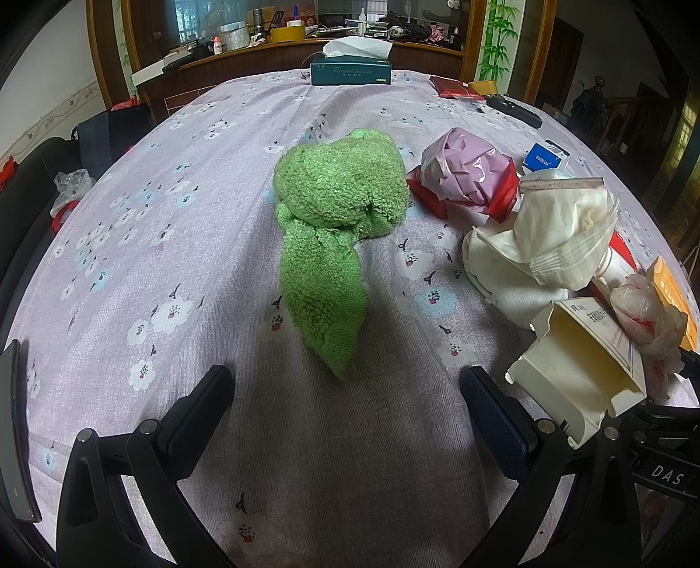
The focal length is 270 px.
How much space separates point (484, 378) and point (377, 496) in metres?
0.063

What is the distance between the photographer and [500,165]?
11.4cm

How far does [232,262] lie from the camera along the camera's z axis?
0.141 m

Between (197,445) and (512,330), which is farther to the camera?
(512,330)

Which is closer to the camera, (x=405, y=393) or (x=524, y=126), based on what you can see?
(x=405, y=393)

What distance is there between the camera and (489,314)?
0.130 metres

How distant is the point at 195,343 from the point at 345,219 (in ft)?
0.310

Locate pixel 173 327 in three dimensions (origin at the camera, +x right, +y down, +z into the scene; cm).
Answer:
(-9.4, 2.0, 12.3)

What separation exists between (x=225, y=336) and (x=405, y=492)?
10.7cm

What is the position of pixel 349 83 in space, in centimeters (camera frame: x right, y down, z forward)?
(0.2, -37.4, 38.0)

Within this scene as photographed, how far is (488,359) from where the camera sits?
115 mm

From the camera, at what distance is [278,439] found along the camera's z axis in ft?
0.314

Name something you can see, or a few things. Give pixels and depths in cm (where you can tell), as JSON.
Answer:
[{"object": "teal tissue box", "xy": [350, 72], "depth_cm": 36.2}, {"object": "pink bag", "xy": [463, 171], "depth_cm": 11.6}, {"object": "green towel", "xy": [332, 227], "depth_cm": 13.0}, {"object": "white box", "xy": [582, 372]}, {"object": "red pouch", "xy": [455, 88], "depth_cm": 39.0}]

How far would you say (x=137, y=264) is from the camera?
0.487 ft

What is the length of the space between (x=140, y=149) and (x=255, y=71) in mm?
571

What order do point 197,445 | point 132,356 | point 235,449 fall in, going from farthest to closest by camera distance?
point 132,356 → point 235,449 → point 197,445

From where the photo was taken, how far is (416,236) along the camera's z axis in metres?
0.161

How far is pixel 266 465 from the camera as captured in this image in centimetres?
8.9
